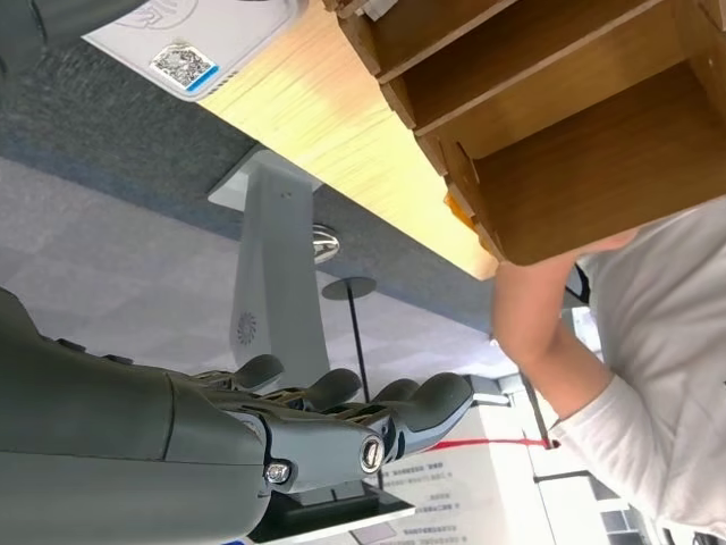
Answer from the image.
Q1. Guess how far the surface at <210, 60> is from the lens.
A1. Its depth is about 8.9 in.

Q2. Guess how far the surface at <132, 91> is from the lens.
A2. Its depth is about 47.0 in.

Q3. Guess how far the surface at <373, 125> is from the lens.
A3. Its depth is about 13.2 in.

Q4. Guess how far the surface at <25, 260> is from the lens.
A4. Its depth is about 70.7 in.

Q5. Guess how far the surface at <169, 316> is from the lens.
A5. Its depth is about 100.4 in.

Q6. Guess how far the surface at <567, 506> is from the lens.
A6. Its depth is about 200.4 in.

